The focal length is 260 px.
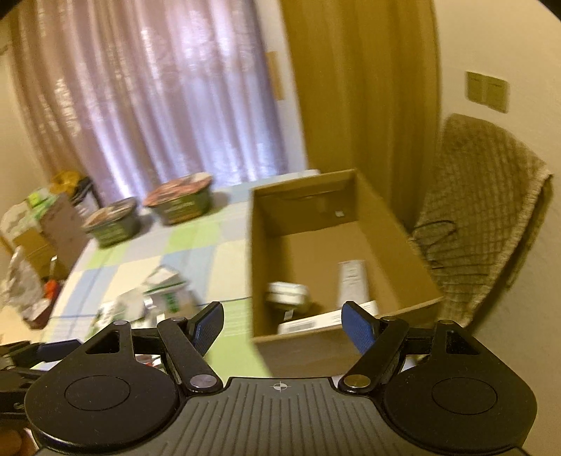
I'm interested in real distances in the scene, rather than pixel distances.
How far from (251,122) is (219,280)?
4.087 feet

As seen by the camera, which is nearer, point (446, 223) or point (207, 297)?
point (207, 297)

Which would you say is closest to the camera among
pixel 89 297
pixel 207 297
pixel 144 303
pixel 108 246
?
pixel 144 303

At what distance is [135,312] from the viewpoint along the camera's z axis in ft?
1.384

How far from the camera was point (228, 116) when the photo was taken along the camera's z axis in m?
1.429

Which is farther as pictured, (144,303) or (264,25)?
(264,25)

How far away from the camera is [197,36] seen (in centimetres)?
108.5

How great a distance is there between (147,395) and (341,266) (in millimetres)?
419

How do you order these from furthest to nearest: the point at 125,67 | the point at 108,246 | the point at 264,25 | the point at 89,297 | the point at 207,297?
the point at 125,67
the point at 264,25
the point at 108,246
the point at 89,297
the point at 207,297

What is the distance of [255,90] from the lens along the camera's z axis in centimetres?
133.2

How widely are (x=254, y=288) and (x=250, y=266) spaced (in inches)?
1.16

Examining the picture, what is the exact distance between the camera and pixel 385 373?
0.205 feet

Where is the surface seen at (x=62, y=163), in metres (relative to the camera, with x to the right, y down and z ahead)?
(-1.611, -0.589, 1.382)

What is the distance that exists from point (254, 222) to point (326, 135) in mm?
456

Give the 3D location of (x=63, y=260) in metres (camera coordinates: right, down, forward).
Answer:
(-1.146, 0.089, 1.035)

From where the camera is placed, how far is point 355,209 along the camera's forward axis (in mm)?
546

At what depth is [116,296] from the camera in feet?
1.696

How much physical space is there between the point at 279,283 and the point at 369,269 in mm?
180

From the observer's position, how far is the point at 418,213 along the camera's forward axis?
97.4 cm

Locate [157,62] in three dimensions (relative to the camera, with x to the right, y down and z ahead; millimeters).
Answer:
(-708, -1047, 1135)

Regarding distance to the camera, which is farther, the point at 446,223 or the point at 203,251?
the point at 446,223

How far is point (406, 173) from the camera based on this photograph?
85.5cm
